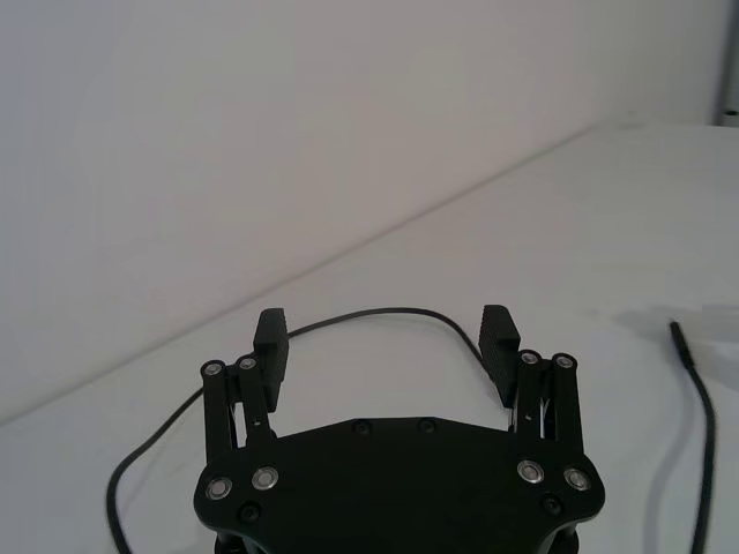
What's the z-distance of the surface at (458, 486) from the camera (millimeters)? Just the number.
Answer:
100
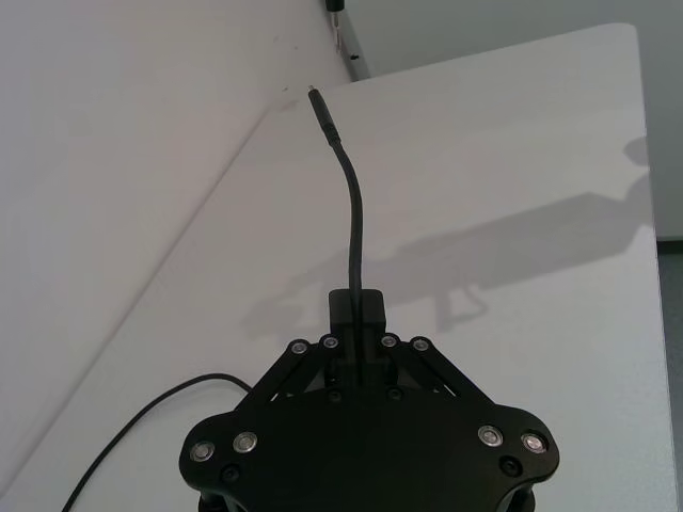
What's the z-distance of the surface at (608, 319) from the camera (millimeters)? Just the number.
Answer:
291
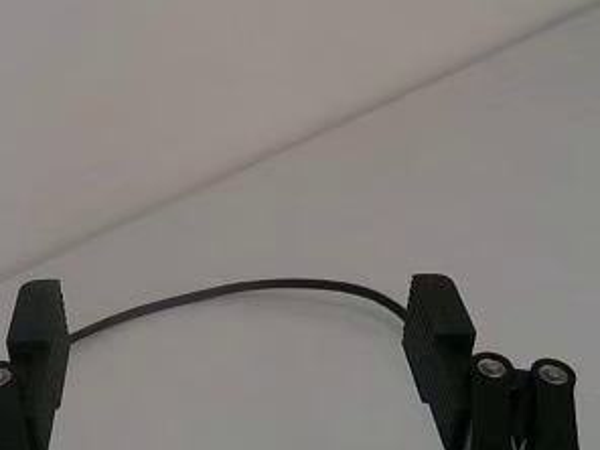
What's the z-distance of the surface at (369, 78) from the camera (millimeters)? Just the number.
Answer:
608
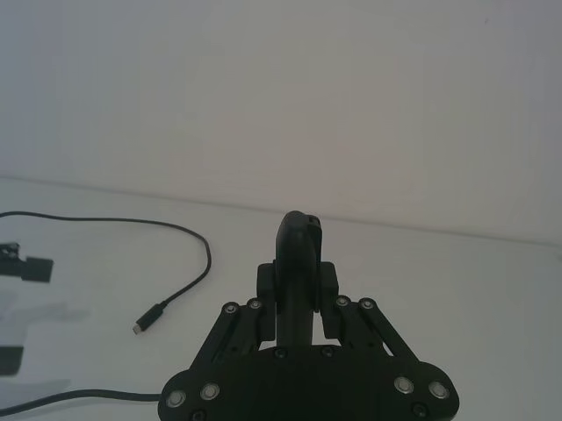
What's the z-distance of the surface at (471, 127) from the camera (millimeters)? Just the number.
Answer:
473
